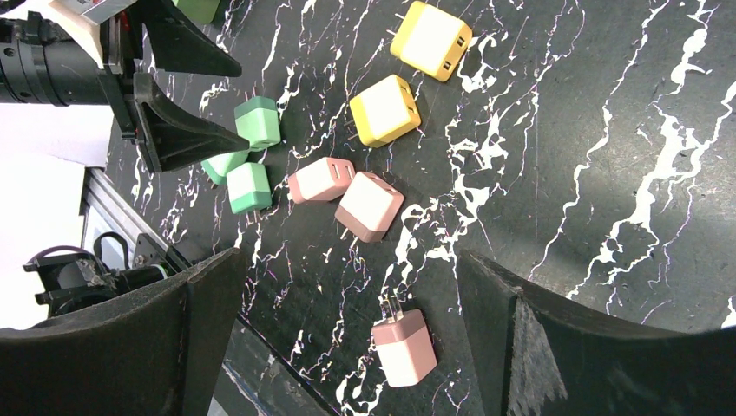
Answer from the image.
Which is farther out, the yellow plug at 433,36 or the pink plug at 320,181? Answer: the pink plug
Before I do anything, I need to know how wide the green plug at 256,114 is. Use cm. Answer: about 4.5 cm
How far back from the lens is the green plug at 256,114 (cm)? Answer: about 37.0 cm
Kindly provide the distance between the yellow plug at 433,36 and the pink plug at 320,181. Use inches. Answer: about 5.4 in
